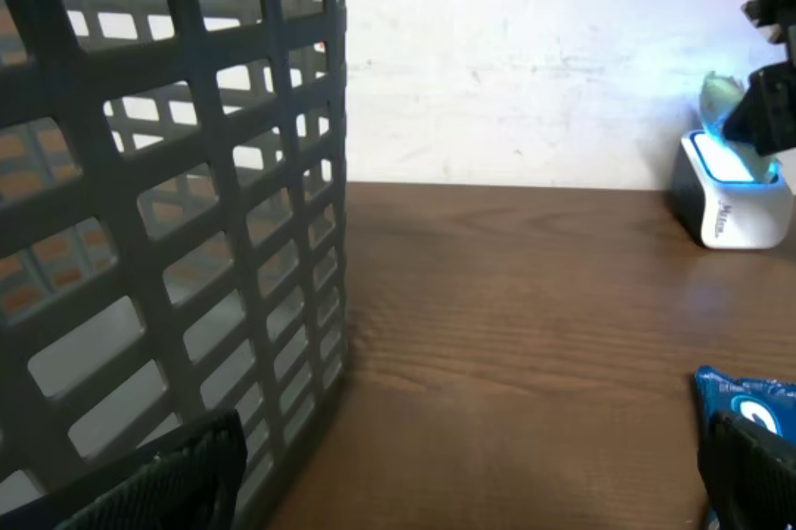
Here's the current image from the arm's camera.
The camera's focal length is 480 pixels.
The left/right gap between the gripper fingers and the blue Oreo pack at column 768, row 399 measures 18.0 cm right.
Along where the gripper points, the separation between its tips and the blue Oreo pack at column 768, row 399 is 15.0 cm.
